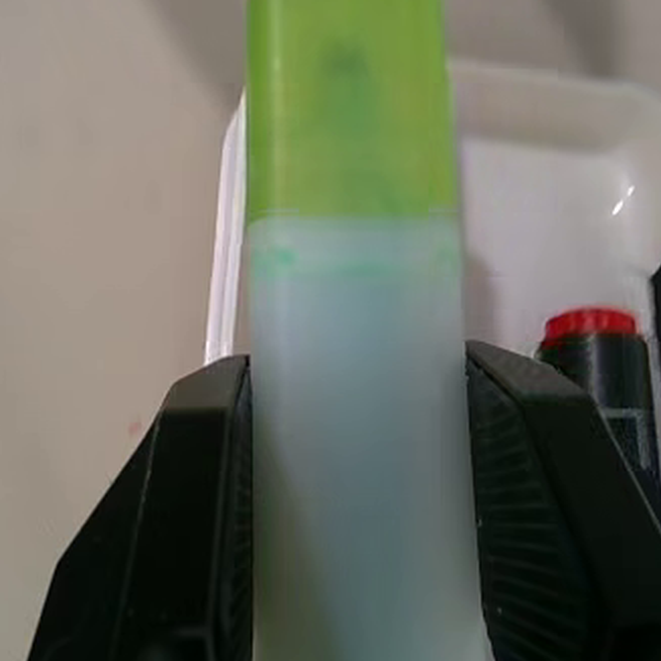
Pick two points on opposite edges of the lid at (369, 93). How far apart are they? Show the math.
Real size ≈ 2.5 cm
Edges: (247, 93), (447, 93)
Size in the image = 447 - 247 = 200 px
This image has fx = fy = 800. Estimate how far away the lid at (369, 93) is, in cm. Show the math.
Depth = focal length × real size / size in the image = 800 × 2.5 / 200 = 10.0 cm
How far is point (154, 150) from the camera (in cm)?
15.6
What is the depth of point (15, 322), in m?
0.142
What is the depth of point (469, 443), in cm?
8.9
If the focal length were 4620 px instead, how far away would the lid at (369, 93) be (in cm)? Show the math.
Depth = focal length × real size / size in the image = 4620 × 2.5 / 200 = 57.8 cm
